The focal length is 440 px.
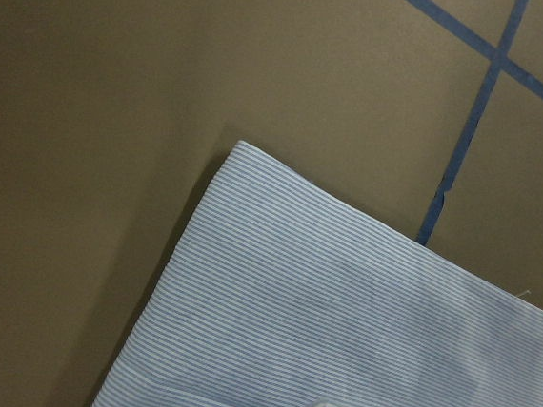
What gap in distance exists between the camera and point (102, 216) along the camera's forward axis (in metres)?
0.24

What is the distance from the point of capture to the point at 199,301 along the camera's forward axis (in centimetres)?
23.9

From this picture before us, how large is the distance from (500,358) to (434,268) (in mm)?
92

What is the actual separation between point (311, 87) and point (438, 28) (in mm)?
100

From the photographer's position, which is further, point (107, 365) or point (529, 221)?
point (529, 221)

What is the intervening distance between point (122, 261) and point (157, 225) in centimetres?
2.6

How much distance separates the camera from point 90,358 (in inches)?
9.47

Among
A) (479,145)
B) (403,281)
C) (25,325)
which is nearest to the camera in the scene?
(25,325)

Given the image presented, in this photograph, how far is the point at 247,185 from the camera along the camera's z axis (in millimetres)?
242

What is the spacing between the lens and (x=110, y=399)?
0.756ft

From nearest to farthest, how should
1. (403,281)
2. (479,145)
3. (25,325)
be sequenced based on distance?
(25,325), (403,281), (479,145)

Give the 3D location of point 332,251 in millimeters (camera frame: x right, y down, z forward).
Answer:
(36, 28, 259)

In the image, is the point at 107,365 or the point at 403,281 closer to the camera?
the point at 107,365

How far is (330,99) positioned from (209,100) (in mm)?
74

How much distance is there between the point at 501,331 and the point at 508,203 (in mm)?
91

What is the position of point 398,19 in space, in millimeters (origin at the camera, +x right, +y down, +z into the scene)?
(82, -118, 283)

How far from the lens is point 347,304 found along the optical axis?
0.27m

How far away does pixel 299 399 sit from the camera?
261mm

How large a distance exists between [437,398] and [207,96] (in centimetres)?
24.6

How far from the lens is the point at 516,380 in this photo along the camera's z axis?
12.34 inches

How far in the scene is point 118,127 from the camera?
23.9cm

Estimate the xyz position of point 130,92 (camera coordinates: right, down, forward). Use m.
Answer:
(-0.076, -0.059, 0.240)
